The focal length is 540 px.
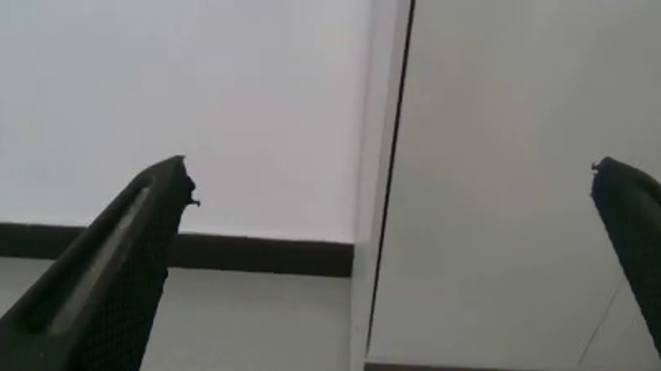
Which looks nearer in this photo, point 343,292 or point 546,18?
point 546,18

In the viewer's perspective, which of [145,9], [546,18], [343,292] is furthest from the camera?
[343,292]

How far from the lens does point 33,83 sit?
73.0 cm

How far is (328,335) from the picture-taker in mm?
796

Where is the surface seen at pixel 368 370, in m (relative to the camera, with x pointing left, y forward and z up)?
(-0.053, 0.743, -0.258)

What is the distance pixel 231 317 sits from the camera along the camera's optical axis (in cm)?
81.3

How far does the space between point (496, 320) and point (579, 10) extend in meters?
0.336

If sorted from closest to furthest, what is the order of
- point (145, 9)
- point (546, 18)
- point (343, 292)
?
point (546, 18) < point (145, 9) < point (343, 292)

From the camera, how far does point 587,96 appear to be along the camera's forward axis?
1.369 feet

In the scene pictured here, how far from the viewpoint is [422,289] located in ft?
1.793

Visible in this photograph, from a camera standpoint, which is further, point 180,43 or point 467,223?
point 180,43

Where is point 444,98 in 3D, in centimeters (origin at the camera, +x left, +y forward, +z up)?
(-9.0, 42.0, 6.8)

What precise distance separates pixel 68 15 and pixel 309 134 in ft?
1.102

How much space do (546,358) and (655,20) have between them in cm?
39.9

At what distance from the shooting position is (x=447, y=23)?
38.7 cm

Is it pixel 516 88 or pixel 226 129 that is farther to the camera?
pixel 226 129

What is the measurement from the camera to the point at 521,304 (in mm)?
559

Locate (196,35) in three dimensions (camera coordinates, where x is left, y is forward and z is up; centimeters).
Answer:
(16.8, 68.8, 18.9)

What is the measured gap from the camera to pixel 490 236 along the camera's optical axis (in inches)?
19.79

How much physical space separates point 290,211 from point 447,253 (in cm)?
35.8

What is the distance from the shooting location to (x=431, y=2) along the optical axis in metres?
0.379

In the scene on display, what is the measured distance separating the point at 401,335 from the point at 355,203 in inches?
10.39

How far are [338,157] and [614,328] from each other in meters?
0.411
